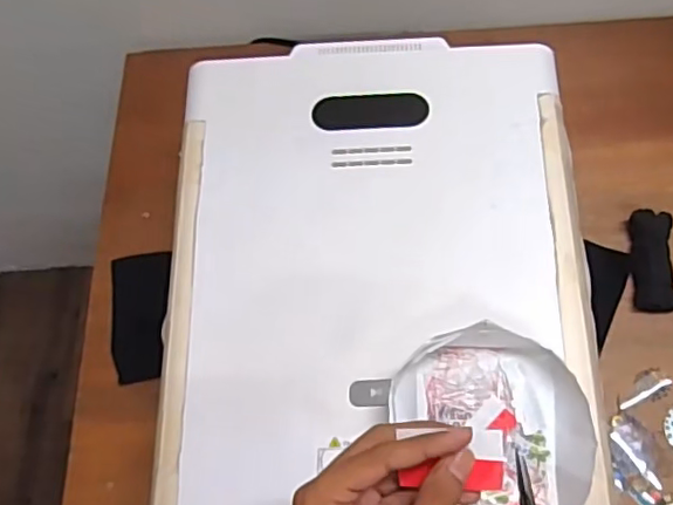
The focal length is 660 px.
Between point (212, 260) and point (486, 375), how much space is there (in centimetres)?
28.9

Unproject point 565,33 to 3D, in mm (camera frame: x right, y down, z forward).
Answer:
(342, -323, 980)

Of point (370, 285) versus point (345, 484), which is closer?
point (345, 484)

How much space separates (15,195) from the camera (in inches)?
71.84

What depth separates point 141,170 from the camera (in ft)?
3.087

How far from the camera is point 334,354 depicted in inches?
24.18

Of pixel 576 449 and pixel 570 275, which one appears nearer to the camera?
pixel 576 449

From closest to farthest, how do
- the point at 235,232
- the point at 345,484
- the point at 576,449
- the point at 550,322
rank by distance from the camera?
the point at 345,484
the point at 576,449
the point at 550,322
the point at 235,232

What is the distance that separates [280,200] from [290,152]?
0.056 metres

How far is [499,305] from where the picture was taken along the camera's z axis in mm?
613

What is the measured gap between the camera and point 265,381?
0.611m

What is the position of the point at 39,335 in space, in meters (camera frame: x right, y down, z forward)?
(-0.776, 0.223, 1.801)

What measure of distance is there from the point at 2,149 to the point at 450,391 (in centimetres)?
158.8

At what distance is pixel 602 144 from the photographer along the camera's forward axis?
34.08 inches

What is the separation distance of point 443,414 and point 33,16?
1555 mm

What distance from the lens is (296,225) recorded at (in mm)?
675

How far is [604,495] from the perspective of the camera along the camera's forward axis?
531 mm

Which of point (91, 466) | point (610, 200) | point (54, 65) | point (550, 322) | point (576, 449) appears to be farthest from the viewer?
point (54, 65)

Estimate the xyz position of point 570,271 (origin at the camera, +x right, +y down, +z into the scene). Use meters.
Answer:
(0.226, 0.018, 0.620)

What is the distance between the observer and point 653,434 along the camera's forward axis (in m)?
0.700

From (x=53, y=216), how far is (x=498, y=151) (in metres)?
1.515

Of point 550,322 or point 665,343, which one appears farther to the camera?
point 665,343
